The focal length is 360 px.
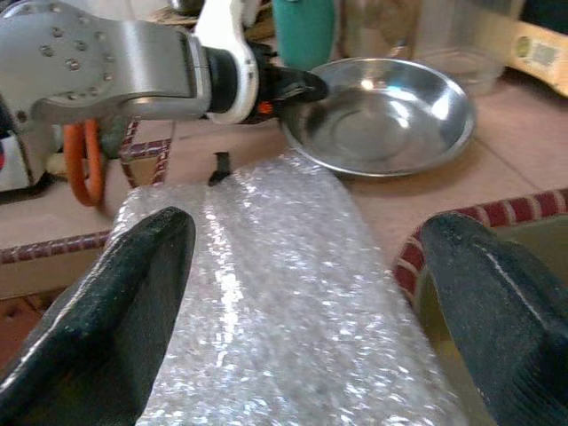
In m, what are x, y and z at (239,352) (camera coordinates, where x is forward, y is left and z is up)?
(0.169, 0.021, -0.068)

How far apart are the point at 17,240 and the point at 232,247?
0.425 meters

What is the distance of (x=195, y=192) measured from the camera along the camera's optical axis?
0.285 m

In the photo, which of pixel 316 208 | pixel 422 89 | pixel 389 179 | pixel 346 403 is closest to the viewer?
pixel 346 403

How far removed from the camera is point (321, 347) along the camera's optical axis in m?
0.165

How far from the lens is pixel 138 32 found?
20.8 cm

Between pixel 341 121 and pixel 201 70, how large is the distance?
0.520ft

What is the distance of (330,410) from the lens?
0.471ft

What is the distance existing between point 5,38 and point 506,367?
9.05 inches

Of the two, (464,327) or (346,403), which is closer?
(464,327)

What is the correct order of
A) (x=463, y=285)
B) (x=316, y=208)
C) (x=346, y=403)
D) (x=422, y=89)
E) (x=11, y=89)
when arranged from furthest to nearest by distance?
(x=422, y=89), (x=316, y=208), (x=11, y=89), (x=346, y=403), (x=463, y=285)

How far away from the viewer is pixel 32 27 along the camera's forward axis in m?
0.176

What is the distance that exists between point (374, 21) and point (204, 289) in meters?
0.352

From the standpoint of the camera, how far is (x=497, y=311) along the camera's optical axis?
67 mm

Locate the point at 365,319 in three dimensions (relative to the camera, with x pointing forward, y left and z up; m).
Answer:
(0.173, -0.040, -0.054)

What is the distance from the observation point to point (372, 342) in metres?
0.163

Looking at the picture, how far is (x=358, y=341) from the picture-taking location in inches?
6.49

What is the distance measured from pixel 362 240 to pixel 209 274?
0.095 m

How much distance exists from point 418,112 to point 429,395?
270 millimetres

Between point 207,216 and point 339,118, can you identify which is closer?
point 207,216

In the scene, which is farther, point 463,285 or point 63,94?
point 63,94

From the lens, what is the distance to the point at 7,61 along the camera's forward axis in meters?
0.170

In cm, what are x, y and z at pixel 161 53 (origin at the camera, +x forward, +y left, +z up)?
(21.7, 7.4, 9.5)
